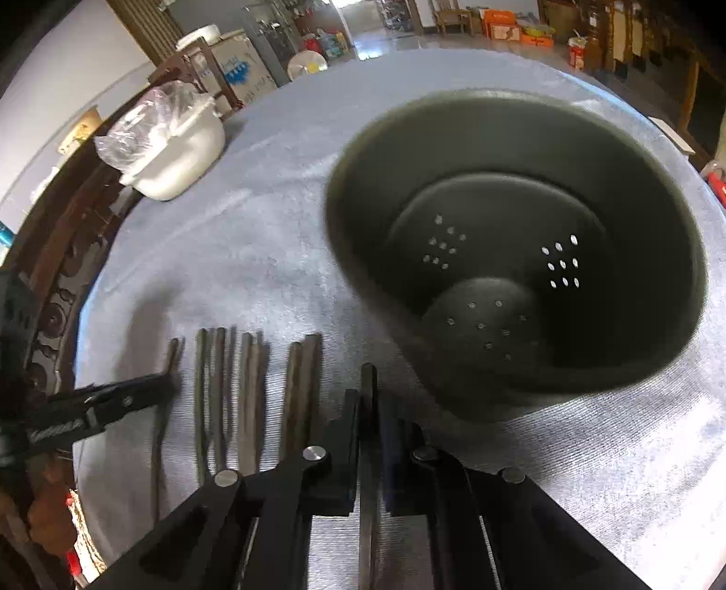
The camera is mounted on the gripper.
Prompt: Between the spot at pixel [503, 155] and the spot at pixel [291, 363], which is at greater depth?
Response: the spot at pixel [291, 363]

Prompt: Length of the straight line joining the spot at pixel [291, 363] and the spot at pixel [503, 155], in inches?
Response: 5.1 in

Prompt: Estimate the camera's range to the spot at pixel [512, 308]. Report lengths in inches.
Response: 4.5 in

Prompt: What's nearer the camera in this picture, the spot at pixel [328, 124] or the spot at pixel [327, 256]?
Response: the spot at pixel [327, 256]

